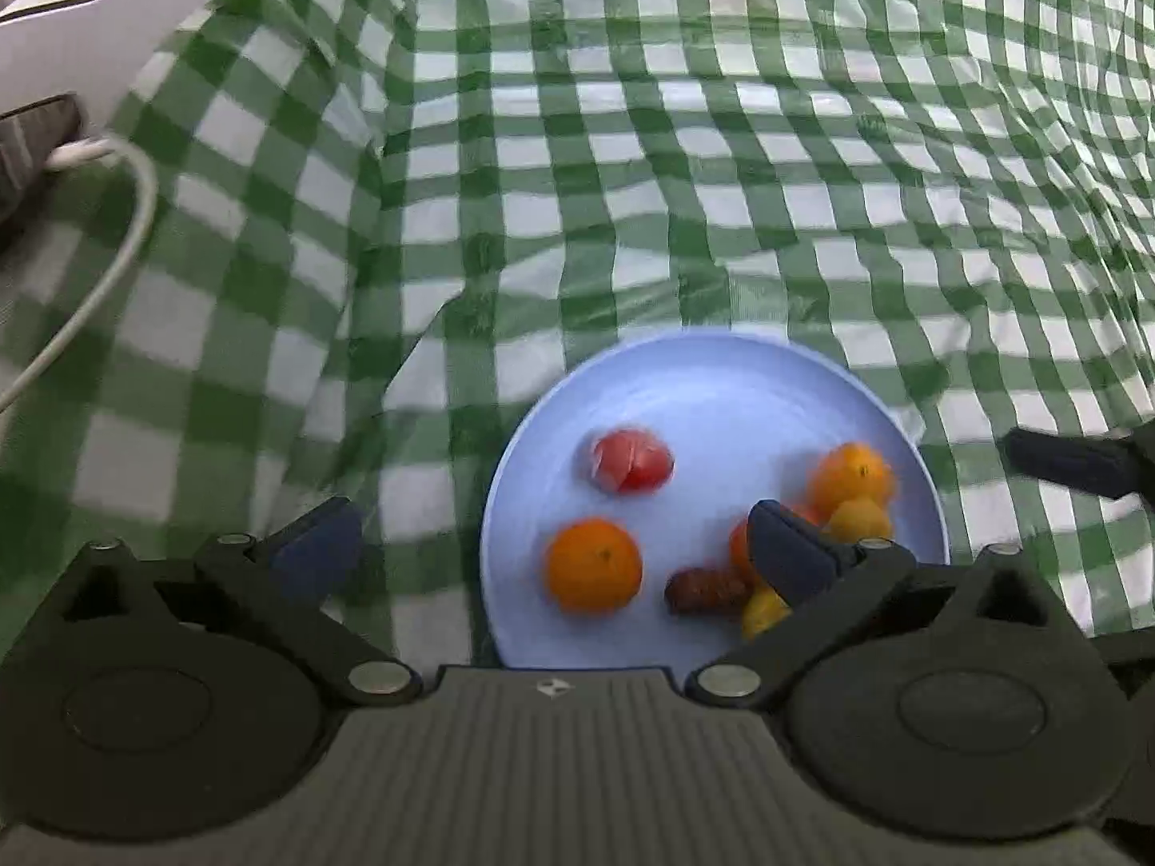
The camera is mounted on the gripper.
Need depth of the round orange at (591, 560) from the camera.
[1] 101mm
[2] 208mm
[2] 208mm

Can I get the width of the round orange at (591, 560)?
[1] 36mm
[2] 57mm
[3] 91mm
[1] 36mm

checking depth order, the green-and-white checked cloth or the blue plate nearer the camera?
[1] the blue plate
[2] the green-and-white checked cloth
[1] the blue plate

